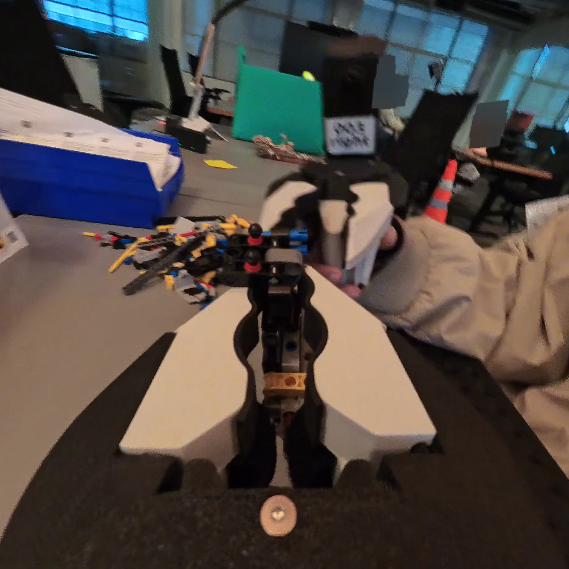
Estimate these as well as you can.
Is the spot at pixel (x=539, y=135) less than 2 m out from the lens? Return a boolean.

false

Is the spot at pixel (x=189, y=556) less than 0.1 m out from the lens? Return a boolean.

true

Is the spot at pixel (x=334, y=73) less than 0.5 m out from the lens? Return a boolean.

true

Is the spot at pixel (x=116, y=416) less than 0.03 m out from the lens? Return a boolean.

false

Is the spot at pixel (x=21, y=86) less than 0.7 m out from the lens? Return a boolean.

false

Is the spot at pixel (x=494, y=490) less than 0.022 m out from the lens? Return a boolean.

false

